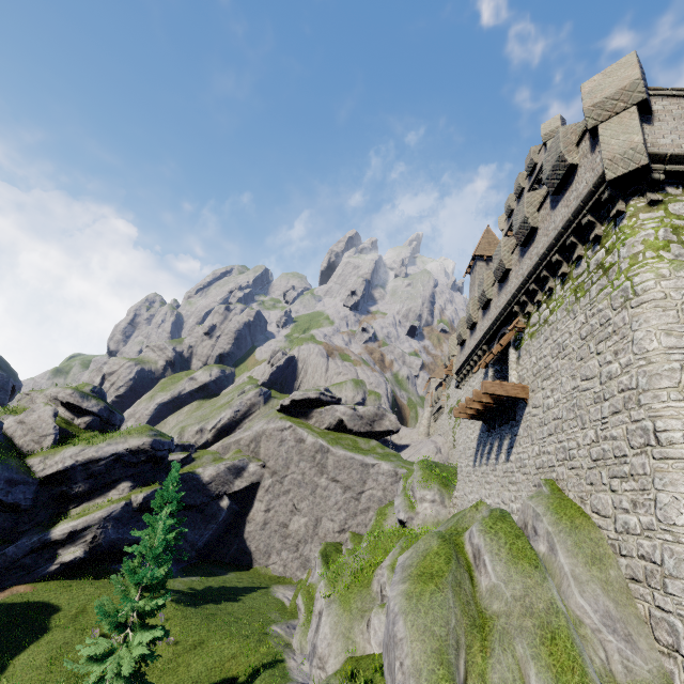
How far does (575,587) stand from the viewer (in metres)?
7.62

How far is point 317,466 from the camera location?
43.1m

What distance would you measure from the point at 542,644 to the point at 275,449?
4348cm

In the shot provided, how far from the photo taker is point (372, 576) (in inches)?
739

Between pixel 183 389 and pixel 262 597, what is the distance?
159 ft

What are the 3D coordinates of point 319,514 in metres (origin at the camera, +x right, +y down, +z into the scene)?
(-2.72, 20.44, 40.50)

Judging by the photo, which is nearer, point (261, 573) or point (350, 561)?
point (350, 561)

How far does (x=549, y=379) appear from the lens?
12383 mm

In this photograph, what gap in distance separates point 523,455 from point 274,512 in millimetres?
38018

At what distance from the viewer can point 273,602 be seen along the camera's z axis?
33.0m

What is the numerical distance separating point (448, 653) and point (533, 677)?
4.36 feet

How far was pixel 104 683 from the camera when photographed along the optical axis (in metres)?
16.7

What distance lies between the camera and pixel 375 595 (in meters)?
17.5

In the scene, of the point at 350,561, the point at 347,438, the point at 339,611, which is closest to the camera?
the point at 339,611

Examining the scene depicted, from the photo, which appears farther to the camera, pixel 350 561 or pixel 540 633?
pixel 350 561

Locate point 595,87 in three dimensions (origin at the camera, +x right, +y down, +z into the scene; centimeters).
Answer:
(762, -765, 1027)

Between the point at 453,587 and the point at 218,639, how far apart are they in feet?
88.0

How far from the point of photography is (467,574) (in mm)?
7836

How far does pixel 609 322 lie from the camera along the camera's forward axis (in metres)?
9.36

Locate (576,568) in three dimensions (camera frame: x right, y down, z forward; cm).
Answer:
(550, 530, 802)

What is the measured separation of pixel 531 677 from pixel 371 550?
57.4 feet

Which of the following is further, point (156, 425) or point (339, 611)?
point (156, 425)

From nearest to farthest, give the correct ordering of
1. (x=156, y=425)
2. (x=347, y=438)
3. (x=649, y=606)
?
(x=649, y=606) < (x=347, y=438) < (x=156, y=425)
